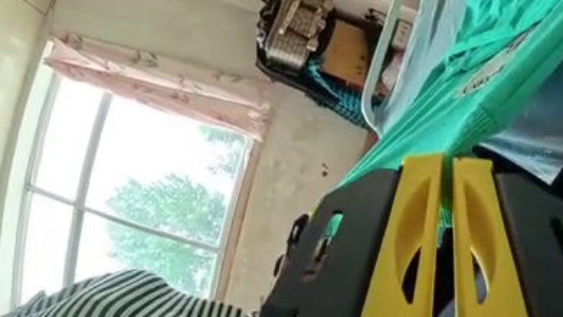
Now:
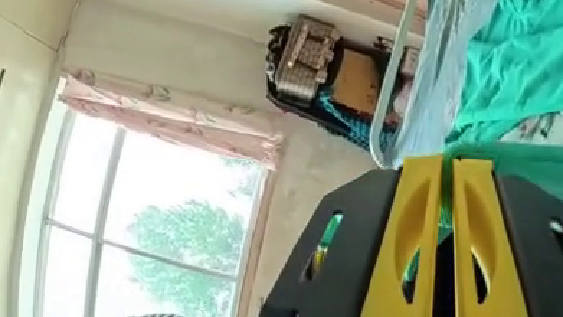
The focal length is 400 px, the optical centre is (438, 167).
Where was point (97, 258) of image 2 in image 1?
[77, 227]
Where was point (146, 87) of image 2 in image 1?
[133, 52]
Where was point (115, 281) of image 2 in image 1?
[95, 253]
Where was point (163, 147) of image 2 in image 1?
[149, 114]
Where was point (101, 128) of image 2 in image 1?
[87, 93]
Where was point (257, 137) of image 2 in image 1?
[243, 106]
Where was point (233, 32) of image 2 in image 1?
[225, 0]
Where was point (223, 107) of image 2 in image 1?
[211, 74]
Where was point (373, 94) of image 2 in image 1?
[363, 66]
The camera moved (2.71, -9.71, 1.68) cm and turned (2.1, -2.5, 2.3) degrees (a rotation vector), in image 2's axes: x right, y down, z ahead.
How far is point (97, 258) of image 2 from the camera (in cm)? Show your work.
In image 1: (77, 227)
Lens distortion: too large to triangulate
Depth ≈ 354.0 cm
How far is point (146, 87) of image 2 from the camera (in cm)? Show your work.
In image 1: (133, 52)
Lens distortion: too large to triangulate
Depth ≈ 350.6 cm
